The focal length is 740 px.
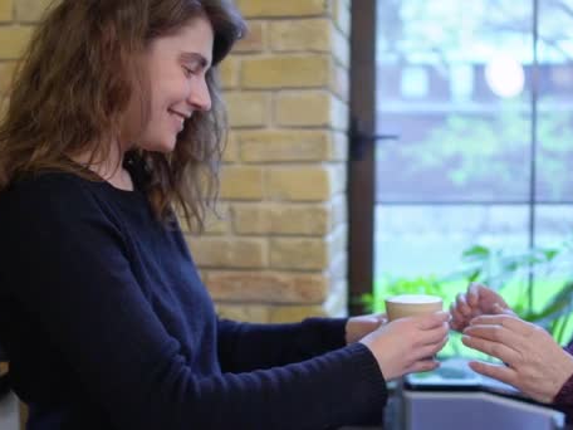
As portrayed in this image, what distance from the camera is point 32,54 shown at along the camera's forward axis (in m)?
1.08

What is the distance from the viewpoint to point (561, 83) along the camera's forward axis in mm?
1963

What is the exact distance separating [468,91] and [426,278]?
20.6 inches

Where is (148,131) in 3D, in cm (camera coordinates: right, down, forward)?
(-20, -12, 107)

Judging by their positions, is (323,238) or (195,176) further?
(323,238)

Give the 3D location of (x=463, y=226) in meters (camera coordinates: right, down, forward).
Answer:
(0.49, 0.03, 2.07)

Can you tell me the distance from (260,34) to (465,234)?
0.82 m

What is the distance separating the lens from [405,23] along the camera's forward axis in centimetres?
202

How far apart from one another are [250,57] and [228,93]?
10 centimetres

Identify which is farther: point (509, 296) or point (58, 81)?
point (509, 296)

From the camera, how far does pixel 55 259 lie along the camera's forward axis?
87cm

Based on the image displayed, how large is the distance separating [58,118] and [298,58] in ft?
2.57

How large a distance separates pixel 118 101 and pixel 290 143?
71 centimetres

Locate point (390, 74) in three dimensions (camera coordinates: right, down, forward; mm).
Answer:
(286, -386, 2041)

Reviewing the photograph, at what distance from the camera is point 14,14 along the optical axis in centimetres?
174

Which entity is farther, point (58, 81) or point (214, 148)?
point (214, 148)

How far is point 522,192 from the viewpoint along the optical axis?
2.01 metres

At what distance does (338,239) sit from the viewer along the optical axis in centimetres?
189

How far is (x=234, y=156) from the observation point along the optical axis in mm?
1724

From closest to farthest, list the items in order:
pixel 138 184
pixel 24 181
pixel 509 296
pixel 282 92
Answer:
1. pixel 24 181
2. pixel 138 184
3. pixel 282 92
4. pixel 509 296

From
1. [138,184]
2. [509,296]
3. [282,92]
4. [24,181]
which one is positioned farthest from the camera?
[509,296]

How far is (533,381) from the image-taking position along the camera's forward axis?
109cm

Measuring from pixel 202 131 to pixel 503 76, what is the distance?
1.00 metres
